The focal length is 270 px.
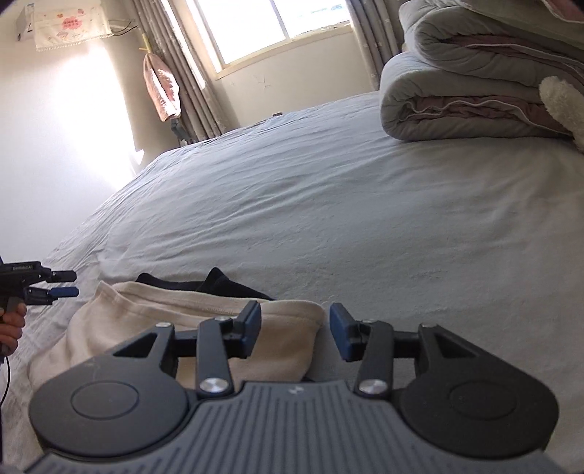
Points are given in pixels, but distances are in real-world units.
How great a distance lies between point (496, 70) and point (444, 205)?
0.938ft

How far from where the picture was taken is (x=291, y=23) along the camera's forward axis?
176.4 cm

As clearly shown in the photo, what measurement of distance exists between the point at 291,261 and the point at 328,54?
2181mm

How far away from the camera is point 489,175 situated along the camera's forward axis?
26.1cm

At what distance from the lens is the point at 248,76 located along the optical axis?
2.06 meters

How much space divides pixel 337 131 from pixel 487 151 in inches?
15.15

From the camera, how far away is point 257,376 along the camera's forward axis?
144 millimetres

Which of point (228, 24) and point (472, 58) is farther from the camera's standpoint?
point (228, 24)

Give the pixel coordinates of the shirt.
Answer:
[190, 321]

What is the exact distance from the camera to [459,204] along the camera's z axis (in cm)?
24.2

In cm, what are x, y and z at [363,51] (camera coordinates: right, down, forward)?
(51.3, -141.0, 158.8)

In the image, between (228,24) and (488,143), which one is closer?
(488,143)

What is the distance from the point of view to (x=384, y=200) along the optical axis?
0.30 metres

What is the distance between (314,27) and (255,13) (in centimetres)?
55.7

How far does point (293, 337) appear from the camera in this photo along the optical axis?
15.4cm

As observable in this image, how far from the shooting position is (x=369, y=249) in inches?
9.62

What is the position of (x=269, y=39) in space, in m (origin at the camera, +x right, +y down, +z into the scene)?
(-0.211, -1.785, 1.891)

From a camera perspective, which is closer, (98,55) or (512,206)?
(512,206)
